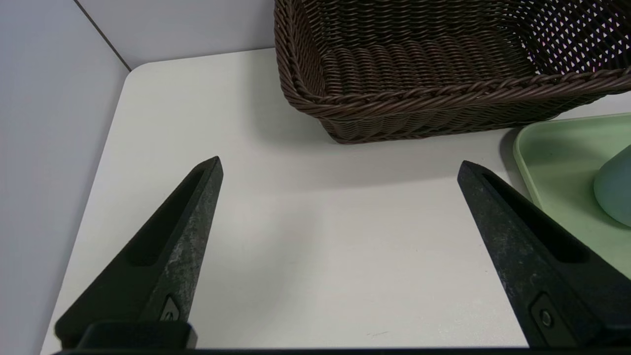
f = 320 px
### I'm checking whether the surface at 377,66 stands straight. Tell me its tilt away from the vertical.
88 deg

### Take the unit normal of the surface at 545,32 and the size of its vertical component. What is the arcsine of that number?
18 deg

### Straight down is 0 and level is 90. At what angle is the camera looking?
28 deg

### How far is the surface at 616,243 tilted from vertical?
89 deg

